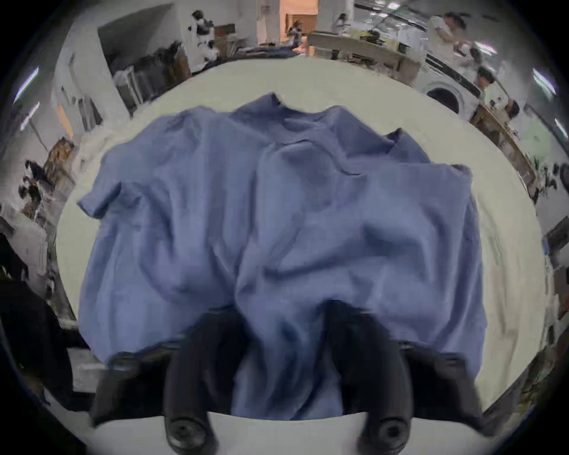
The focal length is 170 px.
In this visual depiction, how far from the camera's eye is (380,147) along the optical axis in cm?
19.5

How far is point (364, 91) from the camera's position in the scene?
268mm

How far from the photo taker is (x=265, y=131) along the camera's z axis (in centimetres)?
19.4

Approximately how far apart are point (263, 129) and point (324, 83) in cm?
22.6

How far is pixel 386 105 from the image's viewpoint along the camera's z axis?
23.6cm

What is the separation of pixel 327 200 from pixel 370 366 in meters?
0.156

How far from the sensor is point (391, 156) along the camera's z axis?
0.193 metres

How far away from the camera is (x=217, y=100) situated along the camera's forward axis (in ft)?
0.764

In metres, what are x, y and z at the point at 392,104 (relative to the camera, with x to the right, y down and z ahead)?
(0.230, -0.263, 0.246)

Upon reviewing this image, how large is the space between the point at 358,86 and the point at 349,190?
1.086 feet

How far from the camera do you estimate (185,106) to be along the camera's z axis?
0.792 feet

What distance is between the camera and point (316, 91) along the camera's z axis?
0.789ft

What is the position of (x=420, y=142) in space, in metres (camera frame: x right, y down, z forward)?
(0.210, -0.132, 0.183)

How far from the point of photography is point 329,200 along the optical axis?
16.6 centimetres

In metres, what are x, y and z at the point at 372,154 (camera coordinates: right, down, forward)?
(0.118, -0.100, 0.195)
